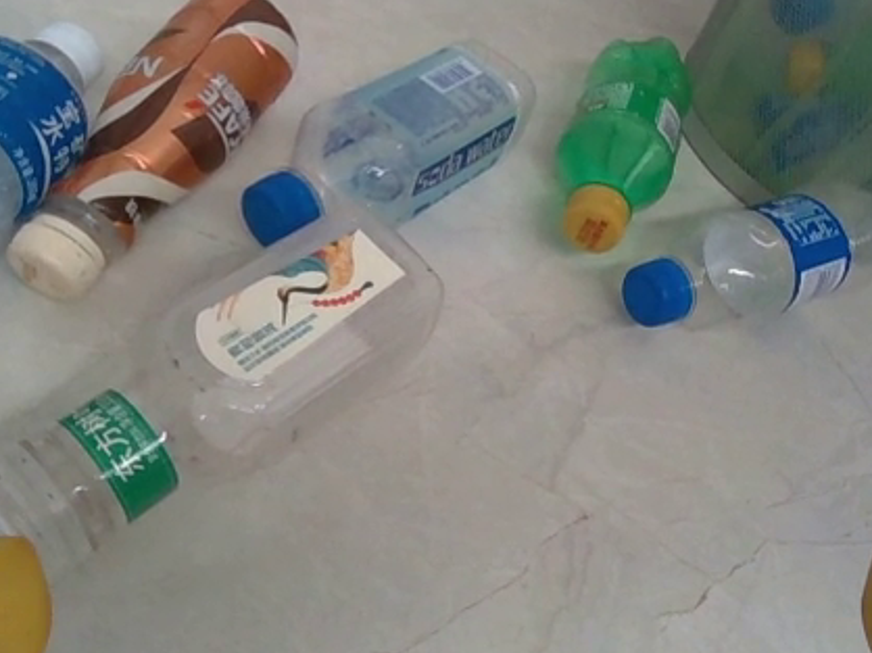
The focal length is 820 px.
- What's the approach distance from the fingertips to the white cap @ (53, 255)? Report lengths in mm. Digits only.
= 206
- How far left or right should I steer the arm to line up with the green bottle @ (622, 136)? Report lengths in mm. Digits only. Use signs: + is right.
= +87
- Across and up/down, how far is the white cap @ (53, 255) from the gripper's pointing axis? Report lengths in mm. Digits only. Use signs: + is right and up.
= (-146, -53)
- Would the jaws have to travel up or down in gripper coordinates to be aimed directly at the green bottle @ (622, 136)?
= down
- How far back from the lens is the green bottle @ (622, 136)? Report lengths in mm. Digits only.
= 406
